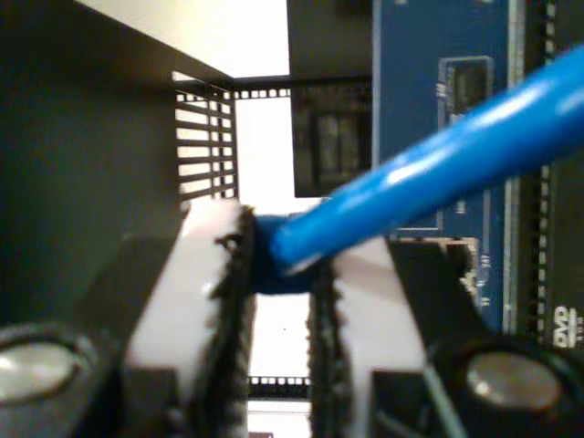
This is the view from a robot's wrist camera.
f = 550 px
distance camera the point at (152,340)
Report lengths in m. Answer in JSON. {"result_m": 0.065}
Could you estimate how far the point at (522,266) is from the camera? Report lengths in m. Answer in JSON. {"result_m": 0.183}
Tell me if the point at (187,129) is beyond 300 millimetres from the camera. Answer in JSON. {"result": true}
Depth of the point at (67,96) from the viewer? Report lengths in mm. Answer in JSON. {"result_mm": 272}
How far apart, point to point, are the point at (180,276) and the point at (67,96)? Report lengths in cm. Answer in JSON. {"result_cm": 22.6}
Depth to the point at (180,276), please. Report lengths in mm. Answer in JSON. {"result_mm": 78}
